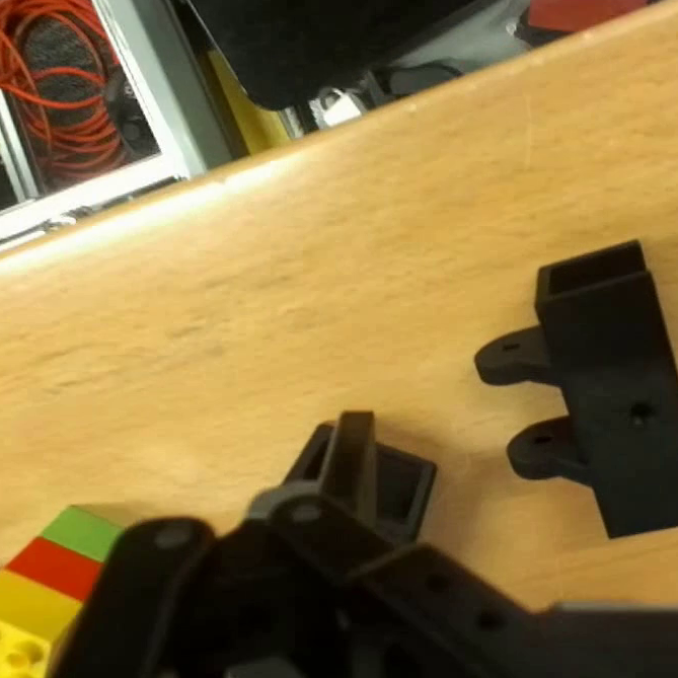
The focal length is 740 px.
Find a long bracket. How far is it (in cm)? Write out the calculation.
Position in the image: (619, 446)
Edge pixels: (548, 265), (623, 534)
Apparent span = √((623 − 548)² + (534 − 265)²) = 279 px
Actual span ≈ 8.0 cm
Depth = focal length × actual span / apparent span = 740 × 8.0 / 279 = 21.2 cm
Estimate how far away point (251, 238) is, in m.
0.236
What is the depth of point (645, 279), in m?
0.185
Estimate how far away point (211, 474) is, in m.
0.274
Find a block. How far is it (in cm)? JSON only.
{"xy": [48, 562], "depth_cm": 26.4}
